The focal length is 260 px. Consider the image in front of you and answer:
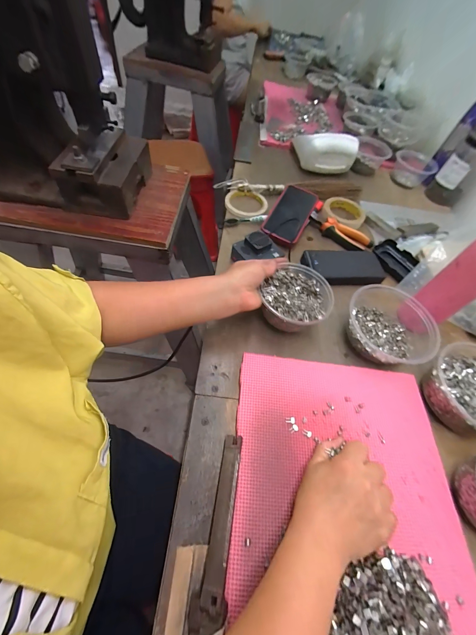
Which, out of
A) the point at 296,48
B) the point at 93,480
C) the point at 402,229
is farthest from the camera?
the point at 296,48

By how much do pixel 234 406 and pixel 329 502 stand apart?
152mm

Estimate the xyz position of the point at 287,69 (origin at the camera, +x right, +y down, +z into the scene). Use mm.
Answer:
(211, -1060, 1108)

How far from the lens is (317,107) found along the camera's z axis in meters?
0.894

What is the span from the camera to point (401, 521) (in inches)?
11.70

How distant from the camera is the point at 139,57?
1063 millimetres

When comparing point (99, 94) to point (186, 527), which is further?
point (99, 94)

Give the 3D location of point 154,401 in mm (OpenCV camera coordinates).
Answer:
(-331, 335, 1028)

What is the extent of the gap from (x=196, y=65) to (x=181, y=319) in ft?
4.706

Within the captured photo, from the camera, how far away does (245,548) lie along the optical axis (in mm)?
266

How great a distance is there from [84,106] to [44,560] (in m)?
0.659

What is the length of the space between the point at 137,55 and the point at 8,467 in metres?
1.488

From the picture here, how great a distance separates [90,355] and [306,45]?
179.8 centimetres

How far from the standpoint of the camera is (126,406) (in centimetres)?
99.2

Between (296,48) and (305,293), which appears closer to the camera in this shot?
(305,293)

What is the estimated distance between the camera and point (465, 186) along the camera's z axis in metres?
0.680

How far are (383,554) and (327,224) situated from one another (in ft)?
1.764

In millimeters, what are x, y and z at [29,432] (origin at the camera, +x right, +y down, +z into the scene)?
(-160, 88, 199)

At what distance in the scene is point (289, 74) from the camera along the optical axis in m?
1.117

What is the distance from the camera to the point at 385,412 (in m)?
0.364

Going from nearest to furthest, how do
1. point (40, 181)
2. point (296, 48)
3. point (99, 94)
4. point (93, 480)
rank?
point (93, 480)
point (99, 94)
point (40, 181)
point (296, 48)

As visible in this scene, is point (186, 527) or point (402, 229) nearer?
point (186, 527)

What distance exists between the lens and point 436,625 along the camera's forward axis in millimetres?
244
